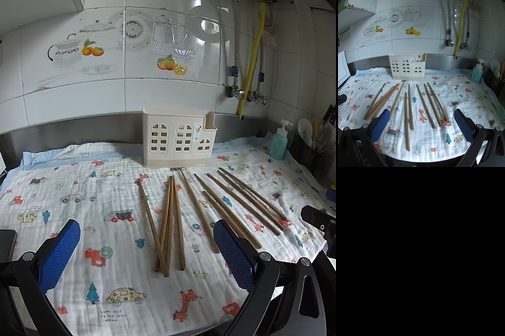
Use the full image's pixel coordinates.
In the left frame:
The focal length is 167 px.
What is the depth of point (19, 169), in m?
0.40
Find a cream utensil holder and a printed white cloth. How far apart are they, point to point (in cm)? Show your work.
Cream utensil holder: pixel (178, 140), depth ≈ 39.5 cm
Printed white cloth: pixel (91, 205), depth ≈ 31.1 cm
Gap across the image ≈ 23.6 cm
Depth gap = 39.5 - 31.1 = 8.4 cm
Distance = √(gap across the image² + depth gap²) = √(23.6² + 8.4²) = 25.1 cm
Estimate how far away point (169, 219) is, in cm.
28.6
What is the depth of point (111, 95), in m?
0.45
